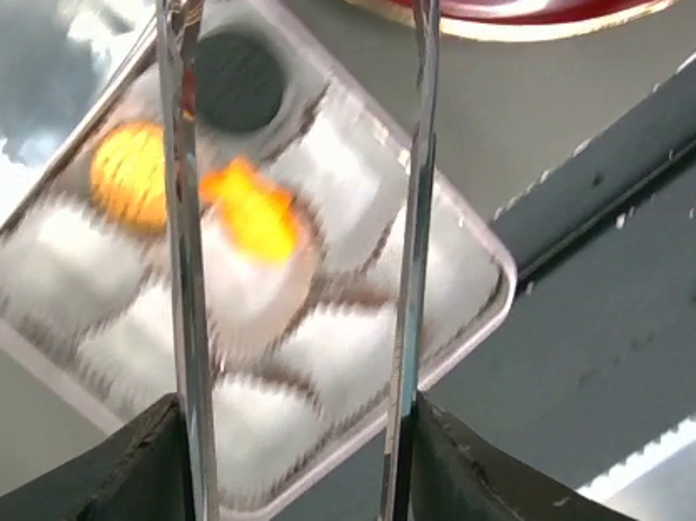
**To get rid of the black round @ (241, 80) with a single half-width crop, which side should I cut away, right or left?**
left

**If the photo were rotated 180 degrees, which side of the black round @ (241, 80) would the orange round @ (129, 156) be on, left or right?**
right

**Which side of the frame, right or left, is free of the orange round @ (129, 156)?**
right

